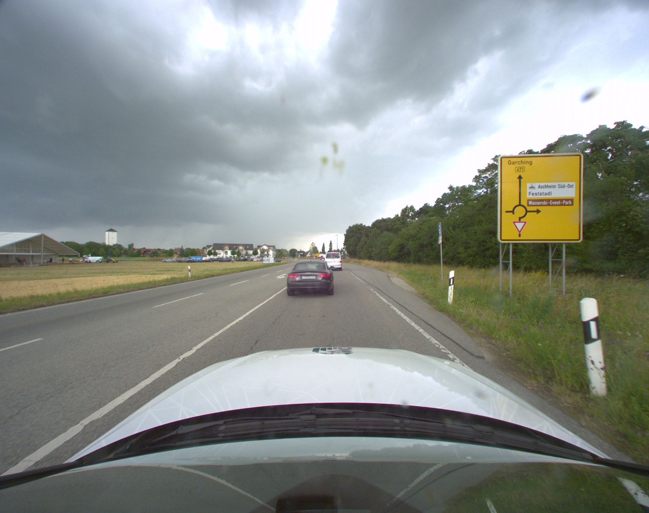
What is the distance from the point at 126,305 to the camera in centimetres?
824

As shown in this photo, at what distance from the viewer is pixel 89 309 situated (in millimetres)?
7752

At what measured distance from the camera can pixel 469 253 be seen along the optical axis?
2097cm

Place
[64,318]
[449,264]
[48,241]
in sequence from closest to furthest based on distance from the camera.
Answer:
[64,318] < [449,264] < [48,241]

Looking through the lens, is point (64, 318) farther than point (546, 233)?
No

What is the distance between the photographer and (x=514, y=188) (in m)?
8.18

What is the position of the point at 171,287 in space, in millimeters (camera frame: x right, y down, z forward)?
(-8779, 1799, 13505)

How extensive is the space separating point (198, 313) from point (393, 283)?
10.1 m

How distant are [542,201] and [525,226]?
0.95 m

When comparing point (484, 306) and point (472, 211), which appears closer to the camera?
point (484, 306)

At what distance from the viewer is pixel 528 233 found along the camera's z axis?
26.7 ft

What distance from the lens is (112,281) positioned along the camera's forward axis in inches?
709

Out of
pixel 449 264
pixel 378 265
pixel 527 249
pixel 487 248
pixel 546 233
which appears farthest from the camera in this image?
pixel 378 265

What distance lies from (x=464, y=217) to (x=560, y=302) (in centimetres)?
2070

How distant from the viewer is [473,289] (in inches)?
348

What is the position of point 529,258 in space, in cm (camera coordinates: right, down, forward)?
(1292, 20, 1564)

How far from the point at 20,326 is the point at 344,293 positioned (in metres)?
9.03

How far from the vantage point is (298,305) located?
24.8 feet

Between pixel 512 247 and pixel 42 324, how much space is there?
70.3 feet

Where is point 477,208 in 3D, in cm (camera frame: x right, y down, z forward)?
(1442, -450, 2356)

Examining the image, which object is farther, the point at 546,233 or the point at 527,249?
the point at 527,249

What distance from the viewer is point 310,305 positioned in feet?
24.6

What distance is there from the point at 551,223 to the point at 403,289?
18.4 ft
